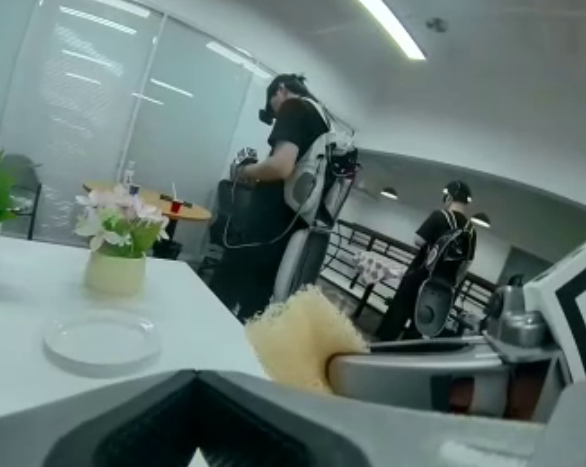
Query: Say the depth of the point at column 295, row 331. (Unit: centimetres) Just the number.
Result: 17.3
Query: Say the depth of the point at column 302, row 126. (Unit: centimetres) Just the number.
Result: 105.1
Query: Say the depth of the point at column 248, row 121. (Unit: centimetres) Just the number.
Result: 284.5
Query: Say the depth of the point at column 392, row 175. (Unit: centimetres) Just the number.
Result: 414.8
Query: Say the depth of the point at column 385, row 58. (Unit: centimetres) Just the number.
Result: 330.3
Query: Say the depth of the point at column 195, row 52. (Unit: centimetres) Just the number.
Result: 217.6
